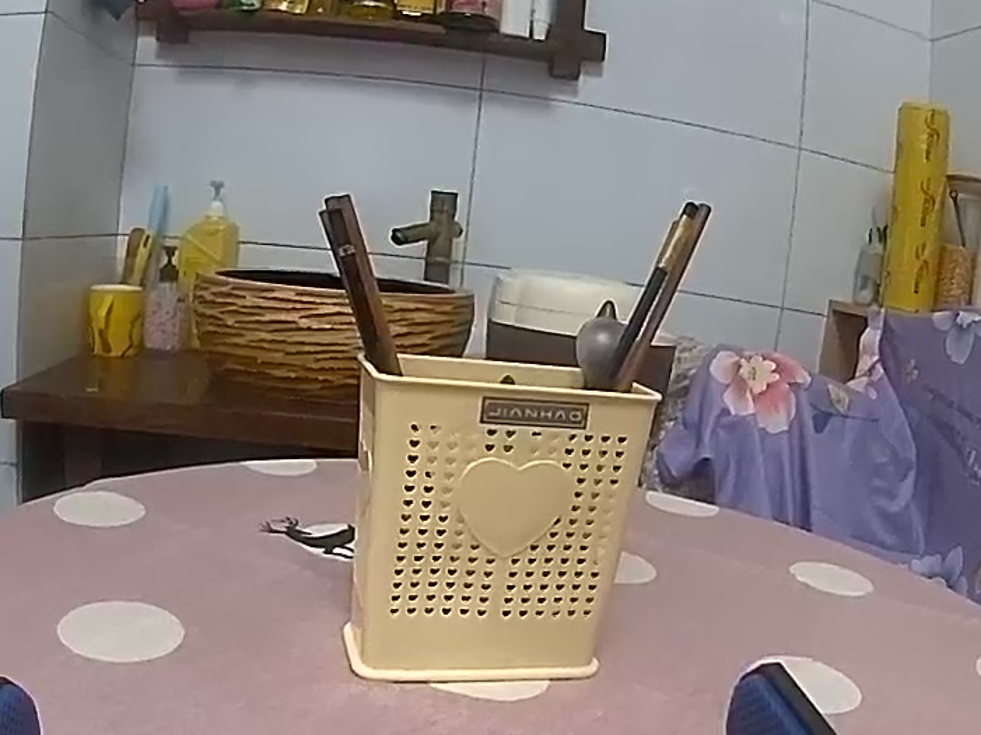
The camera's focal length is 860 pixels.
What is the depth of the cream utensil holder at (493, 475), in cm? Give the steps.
Physical span ~ 13.3 cm
Opposite edges: (358, 514), (622, 532)
Apparent span = sqrt((622 - 358)**2 + (532 - 514)**2) = 265 px
Distance = focal length * physical span / apparent span = 860 * 13.3 / 265 = 43.2 cm
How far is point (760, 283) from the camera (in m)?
1.431
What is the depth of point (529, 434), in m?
0.396
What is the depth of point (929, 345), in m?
1.104
